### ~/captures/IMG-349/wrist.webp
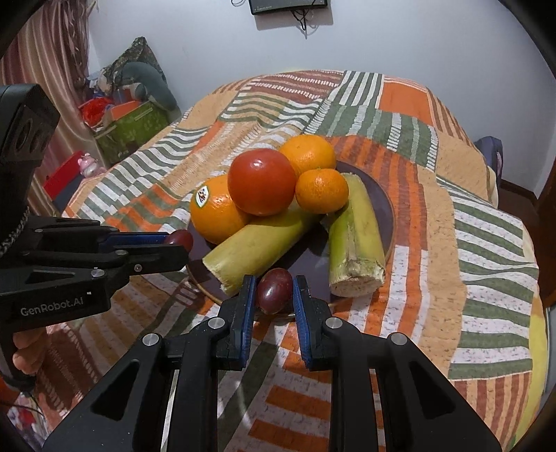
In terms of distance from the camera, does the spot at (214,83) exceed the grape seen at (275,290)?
Yes.

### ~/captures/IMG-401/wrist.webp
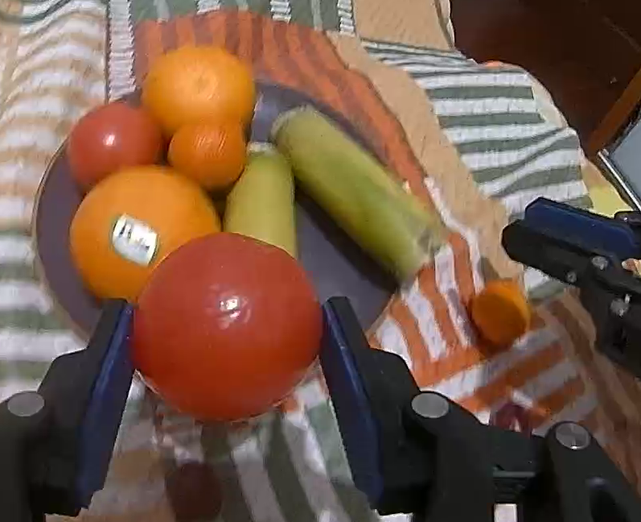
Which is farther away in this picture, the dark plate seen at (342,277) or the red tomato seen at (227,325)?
The dark plate is more distant.

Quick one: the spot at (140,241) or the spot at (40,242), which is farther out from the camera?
The farther one is the spot at (40,242).

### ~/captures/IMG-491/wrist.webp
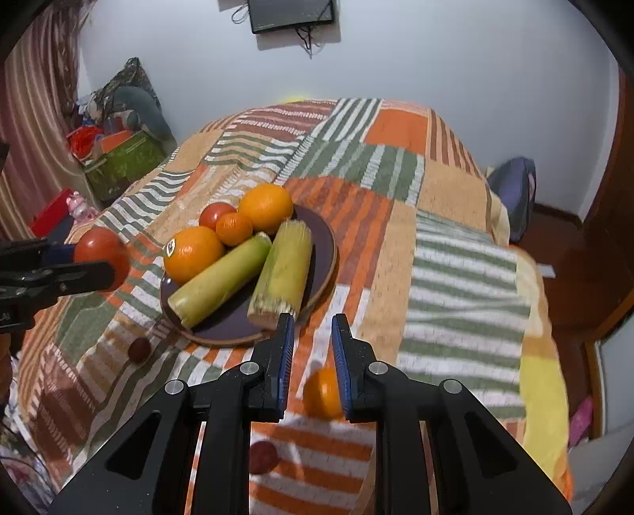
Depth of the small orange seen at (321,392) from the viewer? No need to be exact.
That's 5 inches.

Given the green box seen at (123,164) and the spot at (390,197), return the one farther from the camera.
The green box seen at (123,164) is the farther one.

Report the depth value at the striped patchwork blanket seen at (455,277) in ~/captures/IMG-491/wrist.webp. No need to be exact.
Close to 8 inches.

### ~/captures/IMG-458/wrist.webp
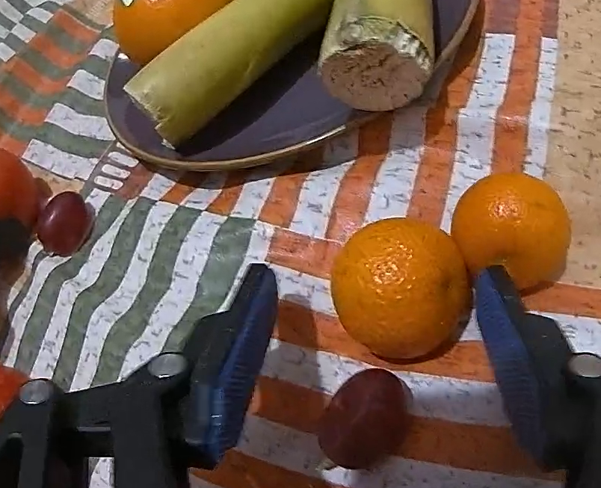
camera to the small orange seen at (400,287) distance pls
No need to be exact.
The camera is 4 inches from the small orange seen at (400,287).

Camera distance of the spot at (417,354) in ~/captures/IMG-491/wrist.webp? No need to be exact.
I'd estimate 6 inches.

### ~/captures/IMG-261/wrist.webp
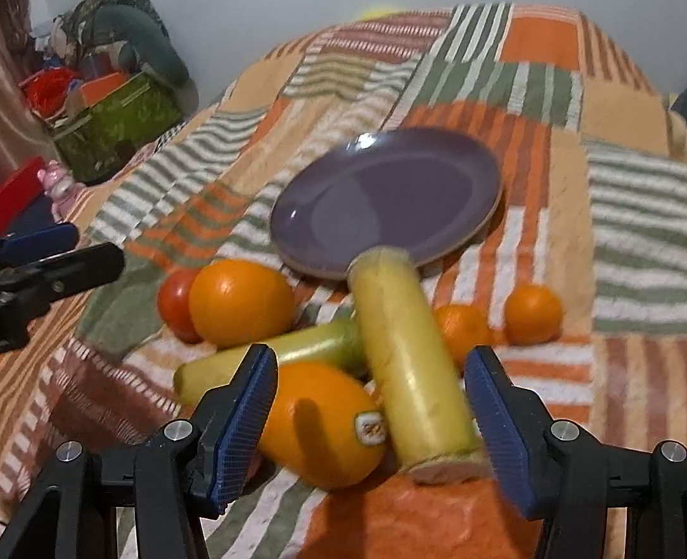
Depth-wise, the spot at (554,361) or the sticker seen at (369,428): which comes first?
The sticker seen at (369,428) is the nearer one.

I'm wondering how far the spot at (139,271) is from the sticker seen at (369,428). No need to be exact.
roughly 11 inches

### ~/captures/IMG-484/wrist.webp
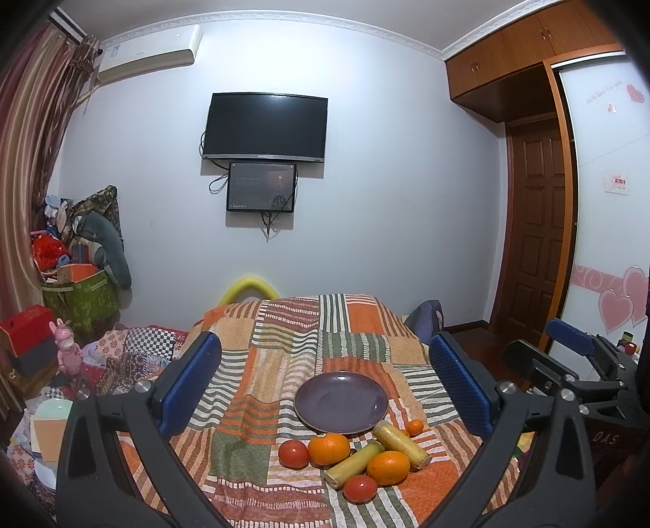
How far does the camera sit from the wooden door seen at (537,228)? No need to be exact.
59 inches.

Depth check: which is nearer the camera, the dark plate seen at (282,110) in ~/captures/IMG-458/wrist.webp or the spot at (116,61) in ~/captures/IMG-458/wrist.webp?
The dark plate seen at (282,110) in ~/captures/IMG-458/wrist.webp is the nearer one.

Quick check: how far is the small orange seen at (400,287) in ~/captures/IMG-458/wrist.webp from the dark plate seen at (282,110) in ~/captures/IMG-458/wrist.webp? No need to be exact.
Around 4 inches.

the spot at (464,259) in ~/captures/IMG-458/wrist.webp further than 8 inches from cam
No.

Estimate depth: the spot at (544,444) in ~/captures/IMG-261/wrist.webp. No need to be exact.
The depth is 3 inches.

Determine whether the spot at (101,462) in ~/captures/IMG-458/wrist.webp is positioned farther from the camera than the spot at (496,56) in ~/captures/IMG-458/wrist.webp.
No.

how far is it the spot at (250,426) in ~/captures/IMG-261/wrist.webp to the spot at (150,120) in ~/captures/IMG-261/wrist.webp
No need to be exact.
Estimated: 67 inches.

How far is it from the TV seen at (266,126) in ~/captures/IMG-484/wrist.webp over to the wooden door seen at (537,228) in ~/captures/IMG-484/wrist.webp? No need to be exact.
It's about 85 inches.

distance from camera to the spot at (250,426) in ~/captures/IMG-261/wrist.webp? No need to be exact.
Looks like 3 inches.

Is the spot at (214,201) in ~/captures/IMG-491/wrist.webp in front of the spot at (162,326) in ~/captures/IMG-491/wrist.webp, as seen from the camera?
No.

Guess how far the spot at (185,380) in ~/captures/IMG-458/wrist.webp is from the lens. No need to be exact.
About 3 inches.

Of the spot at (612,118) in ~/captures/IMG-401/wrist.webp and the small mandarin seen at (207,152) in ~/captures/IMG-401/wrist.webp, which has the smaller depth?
The small mandarin seen at (207,152) in ~/captures/IMG-401/wrist.webp is nearer.

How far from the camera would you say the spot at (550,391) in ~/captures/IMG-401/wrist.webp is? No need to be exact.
The depth is 10 inches.

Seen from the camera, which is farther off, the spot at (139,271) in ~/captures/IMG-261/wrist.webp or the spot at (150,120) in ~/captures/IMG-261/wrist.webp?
The spot at (150,120) in ~/captures/IMG-261/wrist.webp is further away.

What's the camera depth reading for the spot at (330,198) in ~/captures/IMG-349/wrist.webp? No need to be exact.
Close to 5 inches.

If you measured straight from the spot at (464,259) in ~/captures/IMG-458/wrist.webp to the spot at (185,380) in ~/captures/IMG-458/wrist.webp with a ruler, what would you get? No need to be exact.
About 3 inches, straight-line.

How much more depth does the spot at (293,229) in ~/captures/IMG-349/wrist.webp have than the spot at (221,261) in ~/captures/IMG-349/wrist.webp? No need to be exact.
The spot at (293,229) in ~/captures/IMG-349/wrist.webp sits 1 inch further back.

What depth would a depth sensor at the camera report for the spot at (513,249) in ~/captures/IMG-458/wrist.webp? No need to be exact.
Around 4 inches.

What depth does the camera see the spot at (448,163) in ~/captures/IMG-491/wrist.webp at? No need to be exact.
Roughly 14 inches from the viewpoint.

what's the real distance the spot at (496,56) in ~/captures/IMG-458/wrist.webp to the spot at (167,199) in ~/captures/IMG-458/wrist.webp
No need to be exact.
Roughly 6 inches in a straight line.

